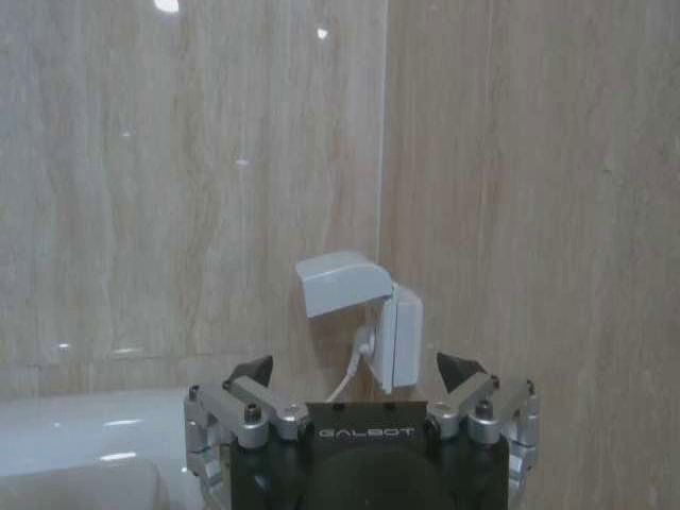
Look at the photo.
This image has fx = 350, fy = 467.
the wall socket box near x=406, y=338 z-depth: 0.441 m.
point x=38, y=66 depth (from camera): 0.440 m.
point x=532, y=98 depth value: 0.277 m.
